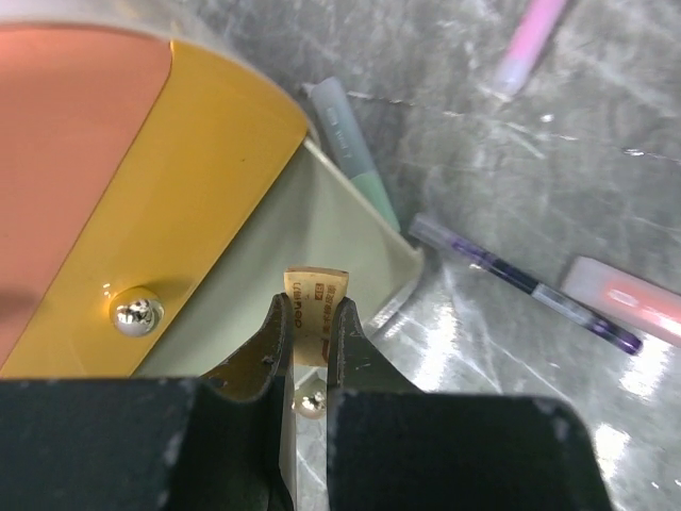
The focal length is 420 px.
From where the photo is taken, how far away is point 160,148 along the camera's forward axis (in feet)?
0.465

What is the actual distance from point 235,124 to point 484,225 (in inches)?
6.44

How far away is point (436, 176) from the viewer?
266 mm

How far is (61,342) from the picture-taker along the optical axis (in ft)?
0.591

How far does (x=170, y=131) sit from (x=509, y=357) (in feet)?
0.721

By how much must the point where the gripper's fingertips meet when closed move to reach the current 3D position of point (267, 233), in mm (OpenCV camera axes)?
(-44, -35, 144)

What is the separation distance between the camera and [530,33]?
22.4cm

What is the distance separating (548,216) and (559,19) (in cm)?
11.2

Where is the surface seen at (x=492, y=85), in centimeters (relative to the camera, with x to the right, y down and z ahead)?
(9.3, -10.5, 25.1)

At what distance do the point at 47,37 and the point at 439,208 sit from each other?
0.707ft

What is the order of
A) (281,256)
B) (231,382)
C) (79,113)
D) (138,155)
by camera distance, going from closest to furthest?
(231,382), (79,113), (138,155), (281,256)

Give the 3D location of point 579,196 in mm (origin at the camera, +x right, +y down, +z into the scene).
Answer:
(136, -35, 233)

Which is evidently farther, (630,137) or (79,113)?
(630,137)

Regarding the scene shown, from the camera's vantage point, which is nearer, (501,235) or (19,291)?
(19,291)

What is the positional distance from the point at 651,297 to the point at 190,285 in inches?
9.34

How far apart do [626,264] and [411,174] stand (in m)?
0.133

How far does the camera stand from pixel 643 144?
0.220m

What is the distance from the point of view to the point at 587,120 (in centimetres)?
23.1

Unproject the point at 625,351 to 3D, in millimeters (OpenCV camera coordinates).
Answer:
(154, 50, 222)

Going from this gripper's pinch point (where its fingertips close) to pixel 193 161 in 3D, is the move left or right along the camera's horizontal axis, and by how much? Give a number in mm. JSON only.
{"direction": "left", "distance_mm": 49}

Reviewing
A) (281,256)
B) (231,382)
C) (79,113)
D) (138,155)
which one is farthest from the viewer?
(281,256)

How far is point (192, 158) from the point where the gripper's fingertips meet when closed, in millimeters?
74

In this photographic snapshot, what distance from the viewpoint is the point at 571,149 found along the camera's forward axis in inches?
9.22

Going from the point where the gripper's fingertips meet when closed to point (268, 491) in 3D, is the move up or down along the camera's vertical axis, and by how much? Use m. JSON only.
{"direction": "down", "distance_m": 0.022}

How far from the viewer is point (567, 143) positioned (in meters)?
0.235

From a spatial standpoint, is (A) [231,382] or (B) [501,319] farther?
(B) [501,319]

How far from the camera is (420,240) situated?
0.268m
